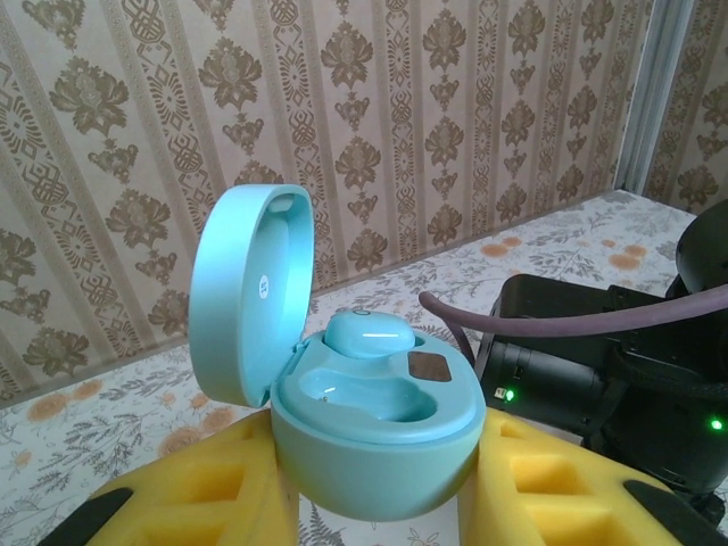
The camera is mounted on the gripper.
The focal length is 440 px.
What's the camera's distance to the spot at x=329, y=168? about 59.2 centimetres
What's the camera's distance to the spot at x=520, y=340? about 20.3 centimetres
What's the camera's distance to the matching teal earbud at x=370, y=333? about 9.7 centimetres
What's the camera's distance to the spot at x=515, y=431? about 8.0 centimetres
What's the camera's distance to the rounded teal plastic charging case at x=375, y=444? about 6.5 centimetres
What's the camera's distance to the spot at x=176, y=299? about 57.8 centimetres
